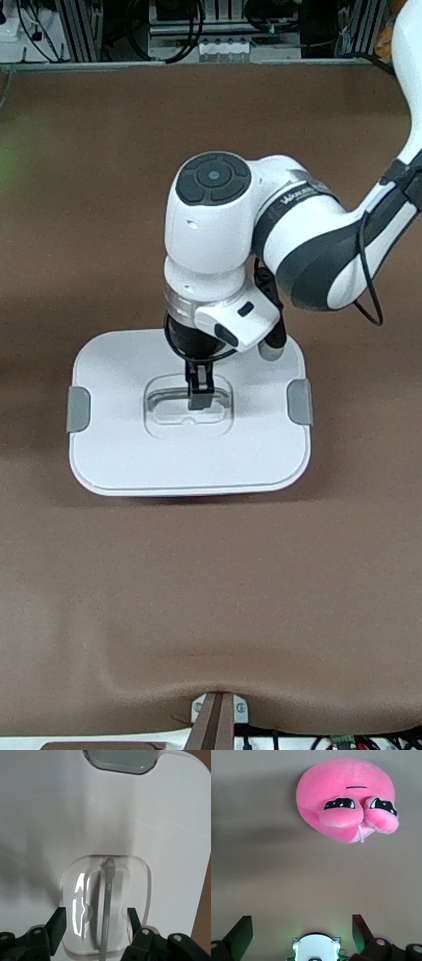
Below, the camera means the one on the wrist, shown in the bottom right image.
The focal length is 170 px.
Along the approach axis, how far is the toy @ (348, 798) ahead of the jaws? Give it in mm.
Approximately 100 mm
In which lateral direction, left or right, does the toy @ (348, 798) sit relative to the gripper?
Right
